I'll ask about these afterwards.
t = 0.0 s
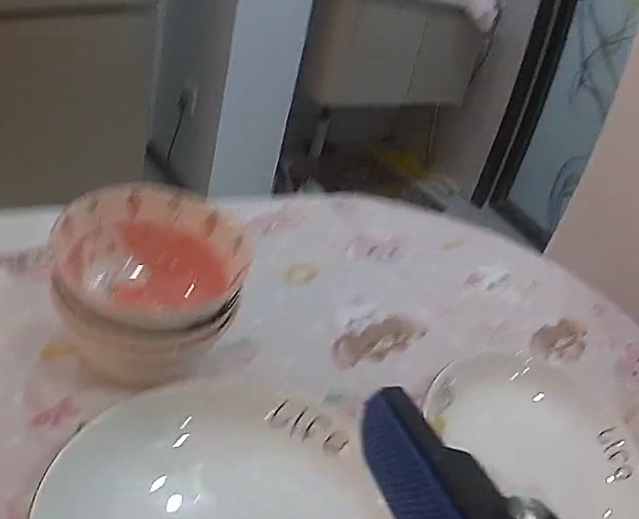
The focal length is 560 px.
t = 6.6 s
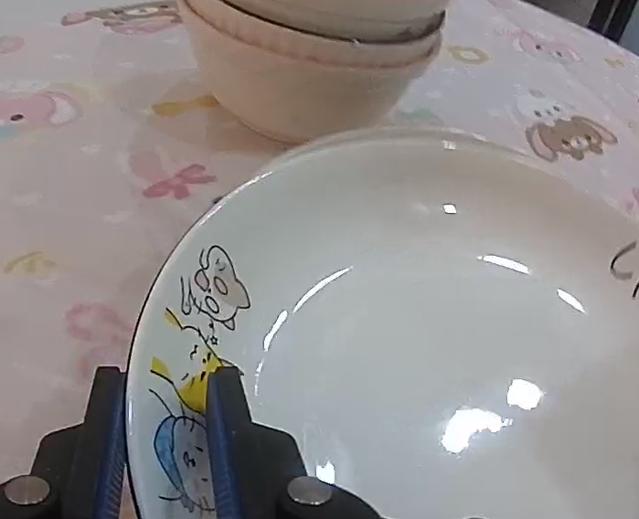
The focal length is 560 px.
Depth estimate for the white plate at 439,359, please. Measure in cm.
17.9
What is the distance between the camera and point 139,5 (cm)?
31.2
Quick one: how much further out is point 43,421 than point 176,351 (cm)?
2.0
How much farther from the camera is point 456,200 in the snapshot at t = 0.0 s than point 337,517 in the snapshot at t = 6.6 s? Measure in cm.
227.4
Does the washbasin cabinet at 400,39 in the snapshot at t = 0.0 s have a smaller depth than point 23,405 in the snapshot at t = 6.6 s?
No.
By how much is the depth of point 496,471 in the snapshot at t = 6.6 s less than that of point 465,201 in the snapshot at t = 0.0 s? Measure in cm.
219.1
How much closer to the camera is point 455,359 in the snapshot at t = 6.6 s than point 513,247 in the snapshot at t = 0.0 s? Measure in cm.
45.4
